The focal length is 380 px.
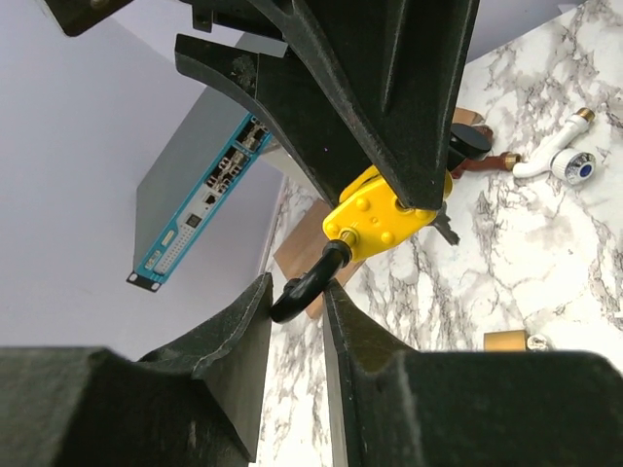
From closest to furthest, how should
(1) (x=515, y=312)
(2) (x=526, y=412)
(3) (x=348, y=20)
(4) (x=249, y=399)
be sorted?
1. (2) (x=526, y=412)
2. (4) (x=249, y=399)
3. (3) (x=348, y=20)
4. (1) (x=515, y=312)

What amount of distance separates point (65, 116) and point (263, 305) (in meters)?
0.724

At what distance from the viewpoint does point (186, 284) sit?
0.759 meters

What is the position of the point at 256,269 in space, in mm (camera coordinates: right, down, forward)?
(-135, 74, 893)

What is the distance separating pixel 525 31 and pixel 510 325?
0.535 metres

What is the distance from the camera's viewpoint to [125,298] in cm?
67.1

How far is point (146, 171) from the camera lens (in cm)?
74.7

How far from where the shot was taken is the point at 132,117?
74.9 cm

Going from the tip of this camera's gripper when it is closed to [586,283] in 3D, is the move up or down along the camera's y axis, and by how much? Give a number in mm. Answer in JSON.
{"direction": "down", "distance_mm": 30}

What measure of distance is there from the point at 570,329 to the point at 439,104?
37.5 cm

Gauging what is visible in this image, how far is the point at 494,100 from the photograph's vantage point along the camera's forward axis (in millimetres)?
612

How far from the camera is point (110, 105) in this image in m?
0.723

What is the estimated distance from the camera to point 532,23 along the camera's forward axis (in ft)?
2.134

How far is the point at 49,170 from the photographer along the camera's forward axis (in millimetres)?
628

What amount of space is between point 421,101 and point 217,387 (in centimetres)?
10.9

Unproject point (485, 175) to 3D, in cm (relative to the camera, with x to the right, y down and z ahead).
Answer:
(25.2, -9.2, 55.9)

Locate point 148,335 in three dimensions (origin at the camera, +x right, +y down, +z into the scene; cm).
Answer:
(-30.0, 17.6, 68.6)

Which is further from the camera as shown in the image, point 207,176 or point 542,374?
point 207,176

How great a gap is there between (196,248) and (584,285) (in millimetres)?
660

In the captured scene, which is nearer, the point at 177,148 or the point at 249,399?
the point at 249,399

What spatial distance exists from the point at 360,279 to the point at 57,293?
1.602ft

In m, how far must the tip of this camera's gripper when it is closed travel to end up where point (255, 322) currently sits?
0.043

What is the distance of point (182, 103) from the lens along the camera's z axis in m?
0.840

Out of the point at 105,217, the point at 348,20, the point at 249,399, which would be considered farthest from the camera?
the point at 105,217

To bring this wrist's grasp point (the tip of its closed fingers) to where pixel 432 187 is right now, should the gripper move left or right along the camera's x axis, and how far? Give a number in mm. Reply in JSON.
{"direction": "right", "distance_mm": 46}

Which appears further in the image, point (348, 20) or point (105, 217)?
point (105, 217)

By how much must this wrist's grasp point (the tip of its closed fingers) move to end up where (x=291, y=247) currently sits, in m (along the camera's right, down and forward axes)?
(-0.041, 0.001, 0.658)
